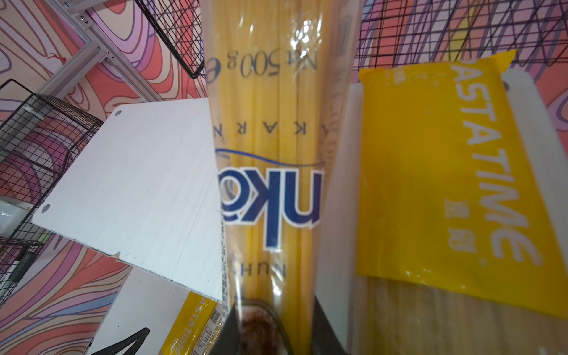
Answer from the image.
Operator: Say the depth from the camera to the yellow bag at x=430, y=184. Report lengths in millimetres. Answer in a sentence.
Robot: The yellow bag at x=430, y=184 has a depth from the camera of 101 mm.
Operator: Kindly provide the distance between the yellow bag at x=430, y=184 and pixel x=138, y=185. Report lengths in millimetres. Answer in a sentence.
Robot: distance from the yellow bag at x=430, y=184 to pixel x=138, y=185 is roughly 265 mm
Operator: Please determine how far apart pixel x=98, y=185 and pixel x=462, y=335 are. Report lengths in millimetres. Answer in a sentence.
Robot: The straight-line distance between pixel x=98, y=185 and pixel x=462, y=335 is 346 mm.
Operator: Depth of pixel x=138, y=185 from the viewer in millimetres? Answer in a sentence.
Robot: Pixel x=138, y=185 lies at roughly 227 mm from the camera.
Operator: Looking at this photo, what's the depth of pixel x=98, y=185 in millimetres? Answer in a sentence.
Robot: The depth of pixel x=98, y=185 is 253 mm.
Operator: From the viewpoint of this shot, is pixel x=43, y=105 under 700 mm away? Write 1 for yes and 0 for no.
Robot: 1
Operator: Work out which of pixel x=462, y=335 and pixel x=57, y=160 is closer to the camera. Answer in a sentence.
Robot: The nearer to the camera, of pixel x=462, y=335 and pixel x=57, y=160, is pixel x=462, y=335.
